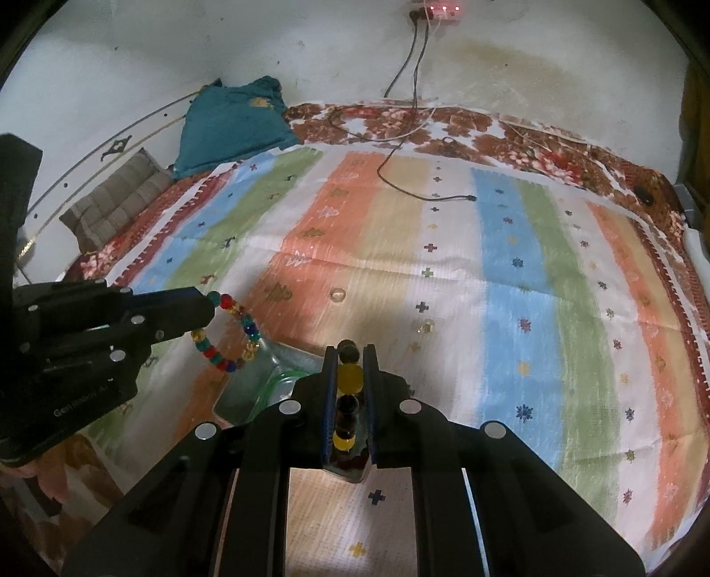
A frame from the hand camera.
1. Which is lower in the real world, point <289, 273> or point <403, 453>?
Point <289, 273>
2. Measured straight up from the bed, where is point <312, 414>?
0.196 metres
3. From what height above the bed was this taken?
0.281 metres
